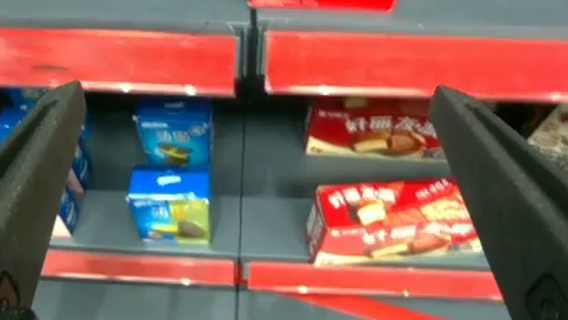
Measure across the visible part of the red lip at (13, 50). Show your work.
Real size ≈ 4.1 cm
Opposite edges: (12, 85), (14, 27)
Size in pixels = √((14 - 12)² + (85 - 27)²) = 58 px
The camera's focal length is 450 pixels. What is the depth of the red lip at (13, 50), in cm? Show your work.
Distance = focal length × real size / size in pixels = 450 × 4.1 / 58 = 31.8 cm
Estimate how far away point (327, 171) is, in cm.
66.9
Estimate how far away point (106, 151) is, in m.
0.68
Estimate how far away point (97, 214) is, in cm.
61.0
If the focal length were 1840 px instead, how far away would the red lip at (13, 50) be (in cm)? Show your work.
Distance = focal length × real size / size in pixels = 1840 × 4.1 / 58 = 130.1 cm
